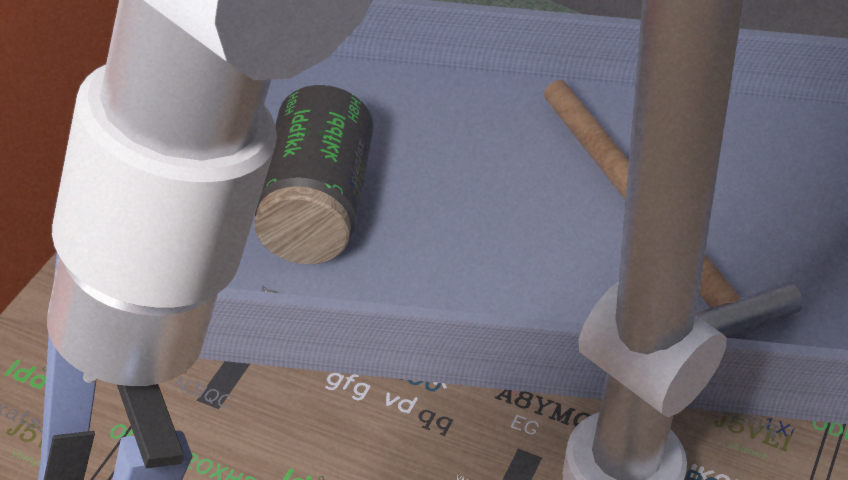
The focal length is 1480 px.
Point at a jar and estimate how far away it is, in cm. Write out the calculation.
Pixel: (314, 175)
Opposite edges: (295, 262), (335, 87)
Span in pixels = √((335 - 295)² + (262 - 87)²) = 180 px
Physical span ≈ 15.9 cm
Depth = focal length · physical span / span in pixels = 1480 · 15.9 / 180 = 130.7 cm
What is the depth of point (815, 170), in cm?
135.4
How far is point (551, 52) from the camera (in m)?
1.411
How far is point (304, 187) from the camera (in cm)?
119.2
